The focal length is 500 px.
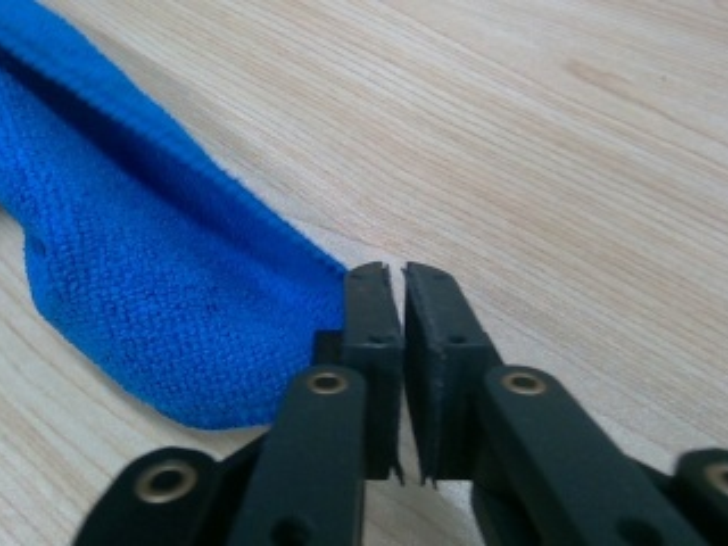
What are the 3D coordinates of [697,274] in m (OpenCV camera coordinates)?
(0.085, 0.000, 0.128)

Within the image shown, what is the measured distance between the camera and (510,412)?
62 millimetres

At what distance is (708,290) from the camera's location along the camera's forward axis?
126mm

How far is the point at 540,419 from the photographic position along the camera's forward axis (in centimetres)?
6.1

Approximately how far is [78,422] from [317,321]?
63 millimetres

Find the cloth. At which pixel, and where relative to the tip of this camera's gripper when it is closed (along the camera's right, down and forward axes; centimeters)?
(119, 262), offset (-5.7, -0.9, -1.0)

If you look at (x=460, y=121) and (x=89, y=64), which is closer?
(x=89, y=64)

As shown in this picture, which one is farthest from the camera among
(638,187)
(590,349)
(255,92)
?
(255,92)

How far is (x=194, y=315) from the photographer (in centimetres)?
10.0

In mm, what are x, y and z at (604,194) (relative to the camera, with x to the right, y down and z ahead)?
(67, -22, 140)

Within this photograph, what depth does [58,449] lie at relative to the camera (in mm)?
114

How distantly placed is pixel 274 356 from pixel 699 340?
3.96 inches

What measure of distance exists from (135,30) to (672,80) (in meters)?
0.187

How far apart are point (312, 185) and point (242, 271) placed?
4.0 cm

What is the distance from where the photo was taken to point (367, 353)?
0.075 metres

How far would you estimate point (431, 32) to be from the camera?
0.174 meters

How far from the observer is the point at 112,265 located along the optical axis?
101mm

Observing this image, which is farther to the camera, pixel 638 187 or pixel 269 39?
pixel 269 39
